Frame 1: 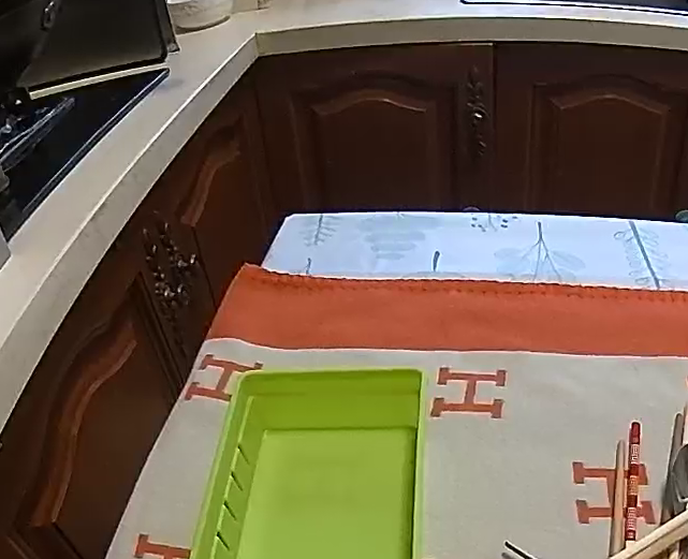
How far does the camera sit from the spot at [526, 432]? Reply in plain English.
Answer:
Roughly 395 mm.
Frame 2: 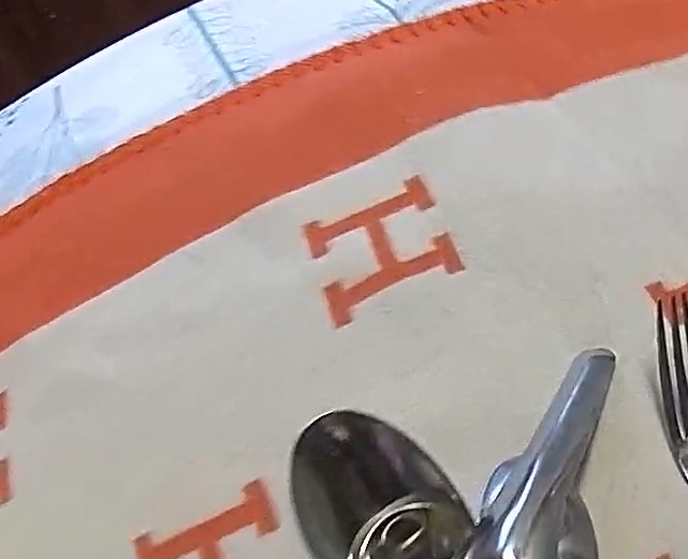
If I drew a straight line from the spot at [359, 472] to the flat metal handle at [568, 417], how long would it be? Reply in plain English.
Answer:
That's roughly 58 mm.
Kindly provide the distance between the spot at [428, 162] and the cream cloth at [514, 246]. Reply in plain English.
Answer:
approx 50 mm
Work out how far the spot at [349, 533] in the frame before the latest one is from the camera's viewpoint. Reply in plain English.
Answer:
The spot at [349, 533] in the frame before the latest one sits about 353 mm away.
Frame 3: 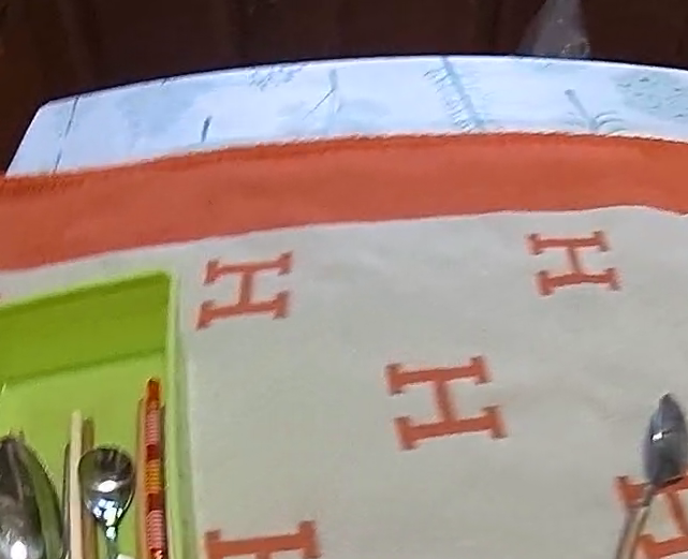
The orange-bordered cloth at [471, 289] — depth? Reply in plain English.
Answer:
Roughly 333 mm.
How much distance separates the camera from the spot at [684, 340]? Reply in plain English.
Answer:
Its depth is about 306 mm.
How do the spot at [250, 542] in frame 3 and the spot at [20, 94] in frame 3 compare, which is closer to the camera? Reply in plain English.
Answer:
The spot at [250, 542] in frame 3 is closer to the camera.
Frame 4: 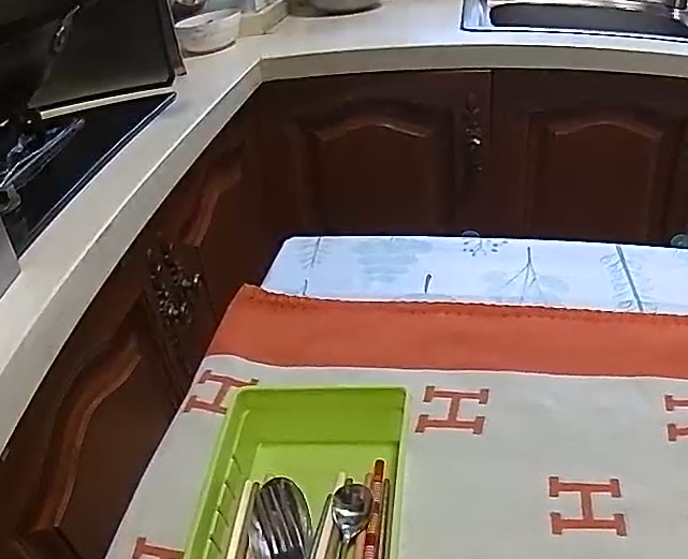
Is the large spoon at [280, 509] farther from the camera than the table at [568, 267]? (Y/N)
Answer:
N
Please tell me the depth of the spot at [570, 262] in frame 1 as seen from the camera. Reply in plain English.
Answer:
About 549 mm.
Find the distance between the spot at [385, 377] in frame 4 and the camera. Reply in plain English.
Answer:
The camera is 489 mm from the spot at [385, 377] in frame 4.
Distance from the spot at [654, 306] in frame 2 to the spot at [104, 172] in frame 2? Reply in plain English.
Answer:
approx 233 mm
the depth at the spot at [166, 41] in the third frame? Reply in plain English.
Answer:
Around 872 mm.
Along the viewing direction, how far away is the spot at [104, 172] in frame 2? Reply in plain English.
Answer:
The spot at [104, 172] in frame 2 sits about 285 mm away.
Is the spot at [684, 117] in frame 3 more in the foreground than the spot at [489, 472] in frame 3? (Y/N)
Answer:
N
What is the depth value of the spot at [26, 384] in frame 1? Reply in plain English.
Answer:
About 440 mm.
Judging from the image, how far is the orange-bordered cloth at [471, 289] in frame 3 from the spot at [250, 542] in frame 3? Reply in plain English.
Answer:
Looks like 167 mm.
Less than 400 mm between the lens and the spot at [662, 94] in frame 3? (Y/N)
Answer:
N
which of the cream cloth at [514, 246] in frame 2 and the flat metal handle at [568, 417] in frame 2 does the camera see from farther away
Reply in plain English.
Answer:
The cream cloth sits farther back.
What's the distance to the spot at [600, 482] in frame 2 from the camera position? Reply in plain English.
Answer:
That's 159 mm.
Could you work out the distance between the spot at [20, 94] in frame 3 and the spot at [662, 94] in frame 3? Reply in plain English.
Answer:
~742 mm
